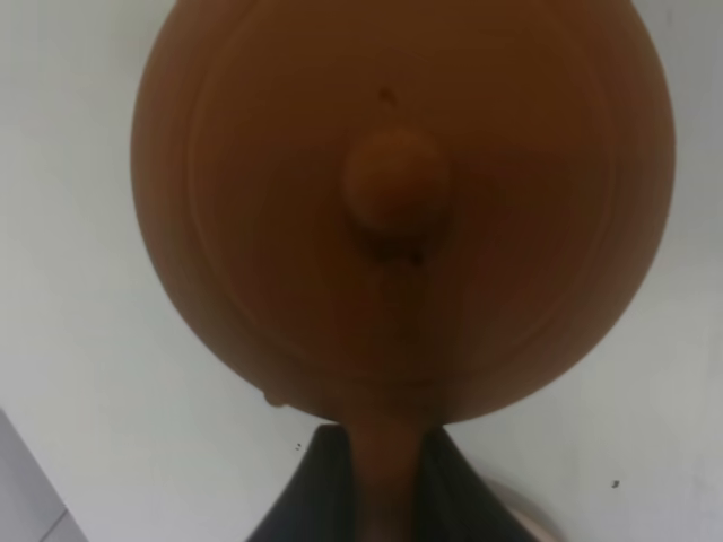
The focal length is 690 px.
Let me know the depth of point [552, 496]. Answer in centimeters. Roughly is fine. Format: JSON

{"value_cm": 35}

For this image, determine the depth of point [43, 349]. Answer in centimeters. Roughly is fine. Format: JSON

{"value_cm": 35}

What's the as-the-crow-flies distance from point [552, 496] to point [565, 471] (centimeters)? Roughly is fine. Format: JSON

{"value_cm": 2}

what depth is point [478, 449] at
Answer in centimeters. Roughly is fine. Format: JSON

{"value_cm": 34}

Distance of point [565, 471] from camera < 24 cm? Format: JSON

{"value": false}

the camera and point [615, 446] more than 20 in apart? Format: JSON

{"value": false}

